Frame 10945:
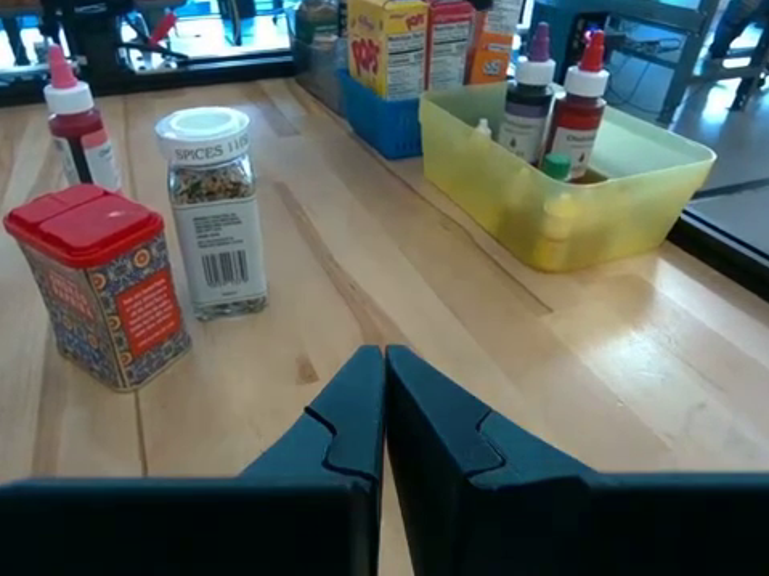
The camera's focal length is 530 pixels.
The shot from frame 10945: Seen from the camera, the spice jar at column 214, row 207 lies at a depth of 0.257 meters.
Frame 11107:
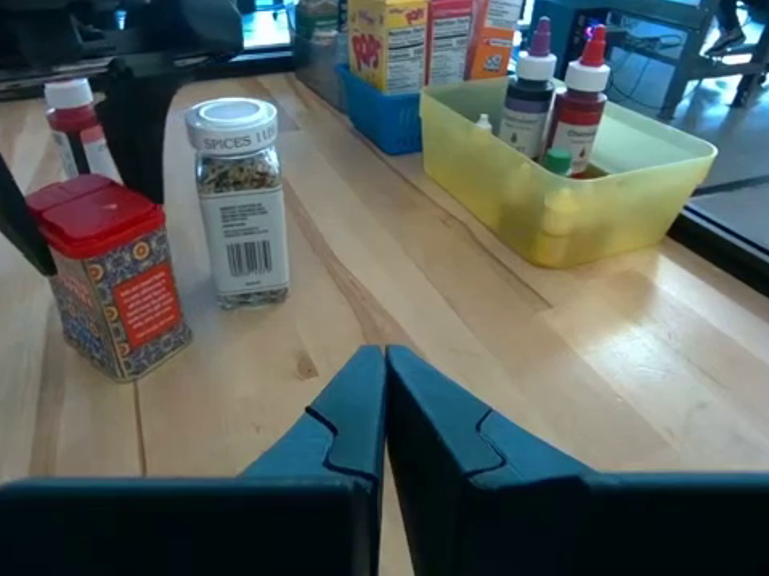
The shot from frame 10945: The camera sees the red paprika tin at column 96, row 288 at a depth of 0.219 meters.
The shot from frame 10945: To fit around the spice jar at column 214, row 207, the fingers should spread 0.041 meters.
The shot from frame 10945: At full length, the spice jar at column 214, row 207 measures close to 0.112 meters.
